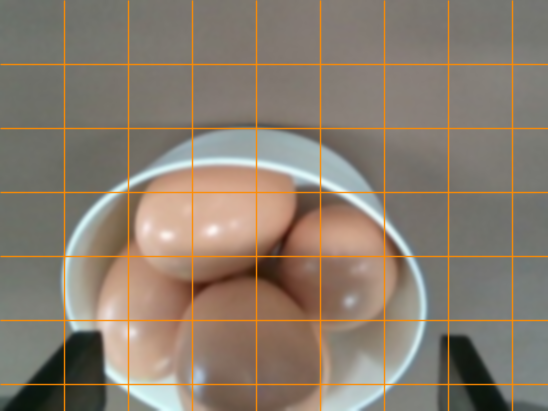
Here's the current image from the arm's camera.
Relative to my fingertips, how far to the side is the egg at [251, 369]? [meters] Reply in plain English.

Should be 0.008 metres to the left.

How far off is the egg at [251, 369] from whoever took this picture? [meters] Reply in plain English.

Looks like 0.165 metres.

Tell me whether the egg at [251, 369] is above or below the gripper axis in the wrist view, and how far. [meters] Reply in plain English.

Move 0.007 metres down.

